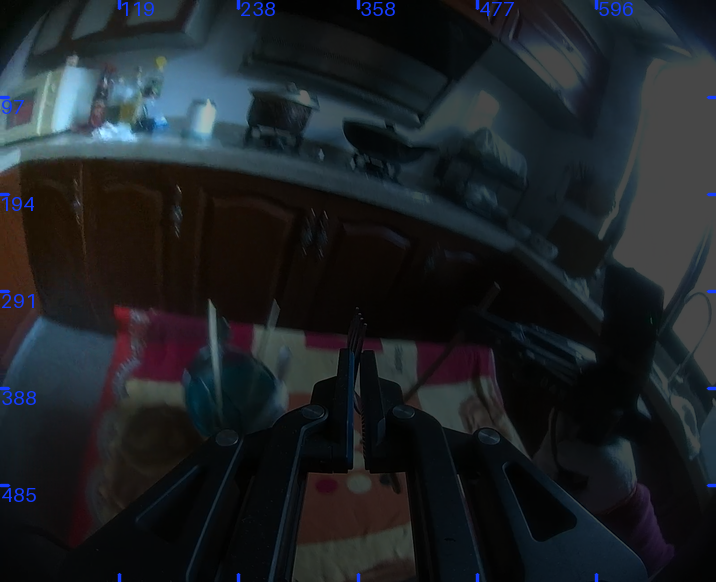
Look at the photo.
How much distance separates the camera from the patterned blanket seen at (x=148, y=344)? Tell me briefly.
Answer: Roughly 15.1 inches.
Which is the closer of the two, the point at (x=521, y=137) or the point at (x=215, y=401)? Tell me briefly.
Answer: The point at (x=215, y=401) is closer.
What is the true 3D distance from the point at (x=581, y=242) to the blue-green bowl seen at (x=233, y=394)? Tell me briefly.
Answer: The distance is about 64.4 inches.
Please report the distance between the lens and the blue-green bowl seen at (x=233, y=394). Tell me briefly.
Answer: 12.2 inches, roughly.
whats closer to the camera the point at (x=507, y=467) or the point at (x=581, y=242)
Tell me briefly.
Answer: That would be the point at (x=507, y=467).
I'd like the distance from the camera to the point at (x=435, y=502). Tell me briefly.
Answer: Roughly 1.8 inches.
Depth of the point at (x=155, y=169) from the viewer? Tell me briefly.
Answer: It's about 21.6 inches away.
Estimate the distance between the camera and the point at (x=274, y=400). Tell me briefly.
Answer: Maybe 11.2 inches.
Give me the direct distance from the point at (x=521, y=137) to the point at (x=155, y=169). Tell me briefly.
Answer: My estimate is 72.5 inches.
